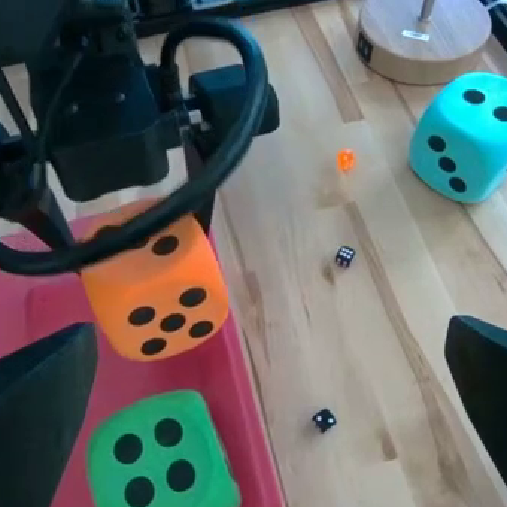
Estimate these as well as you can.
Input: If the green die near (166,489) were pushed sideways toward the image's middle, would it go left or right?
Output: right
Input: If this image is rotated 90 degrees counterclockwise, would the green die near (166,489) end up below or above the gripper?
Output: below
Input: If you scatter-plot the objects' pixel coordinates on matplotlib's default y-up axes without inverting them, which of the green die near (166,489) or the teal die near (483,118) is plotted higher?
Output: the green die
